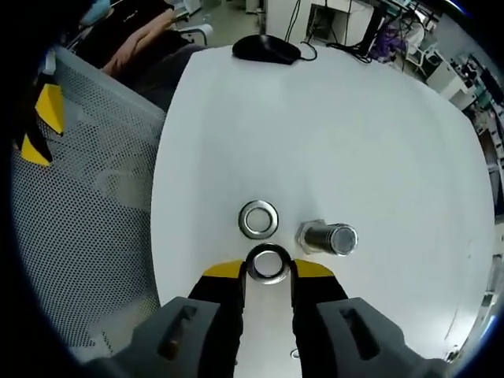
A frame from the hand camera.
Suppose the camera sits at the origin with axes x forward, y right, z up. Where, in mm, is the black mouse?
[192, -10, 223]
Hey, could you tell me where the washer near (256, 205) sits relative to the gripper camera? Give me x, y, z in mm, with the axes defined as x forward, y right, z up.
[153, -6, -15]
